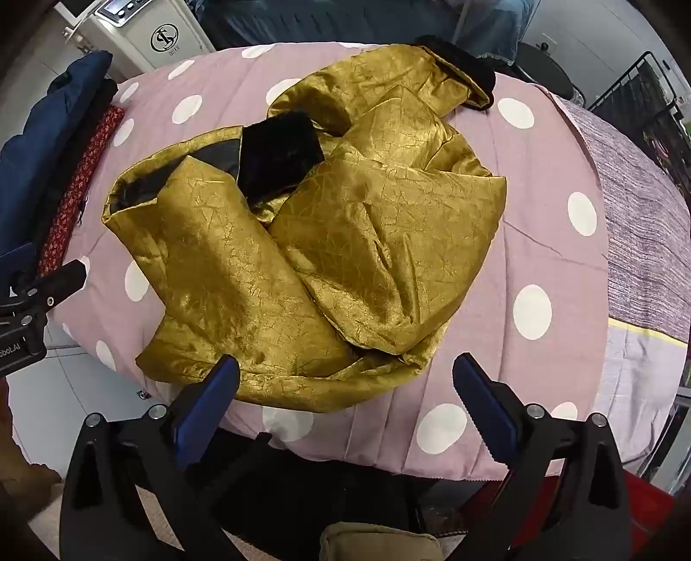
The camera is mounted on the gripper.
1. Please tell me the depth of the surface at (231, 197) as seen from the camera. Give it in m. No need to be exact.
0.20 m
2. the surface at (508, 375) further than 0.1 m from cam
yes
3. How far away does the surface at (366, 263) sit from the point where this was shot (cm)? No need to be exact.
18 cm
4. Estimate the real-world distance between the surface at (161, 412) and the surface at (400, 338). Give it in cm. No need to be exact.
16 cm
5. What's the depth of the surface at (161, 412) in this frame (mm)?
61 mm
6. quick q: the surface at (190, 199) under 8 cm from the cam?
no
